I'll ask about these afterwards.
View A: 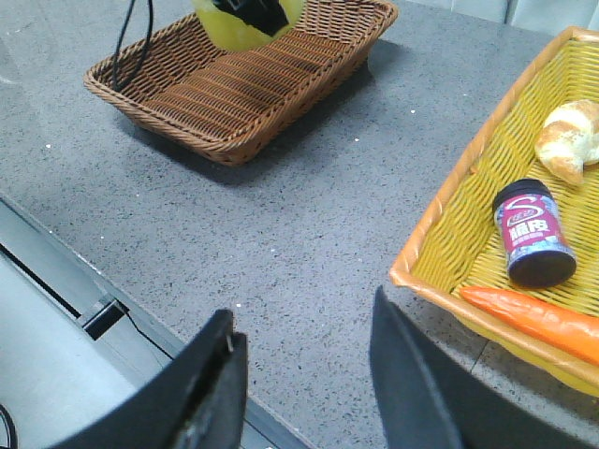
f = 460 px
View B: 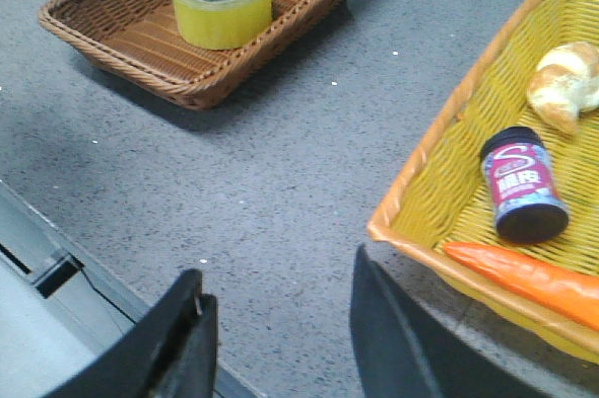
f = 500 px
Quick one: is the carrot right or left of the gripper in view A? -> right
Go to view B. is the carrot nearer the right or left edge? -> right
